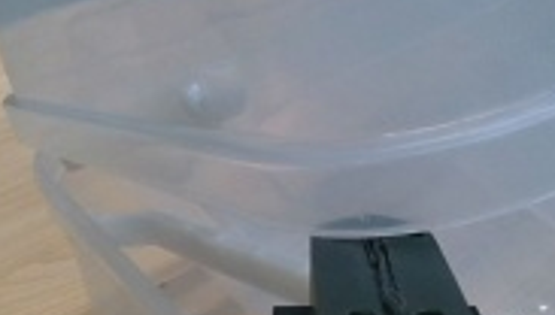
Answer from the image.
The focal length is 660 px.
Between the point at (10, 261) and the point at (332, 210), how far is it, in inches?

9.8 in.

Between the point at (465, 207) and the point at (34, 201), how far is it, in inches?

11.2 in.

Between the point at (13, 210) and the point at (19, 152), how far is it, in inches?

1.9 in.

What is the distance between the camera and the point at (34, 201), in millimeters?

349 mm.

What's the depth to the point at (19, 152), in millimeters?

380 mm.

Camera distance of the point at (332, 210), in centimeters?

11.2 cm.

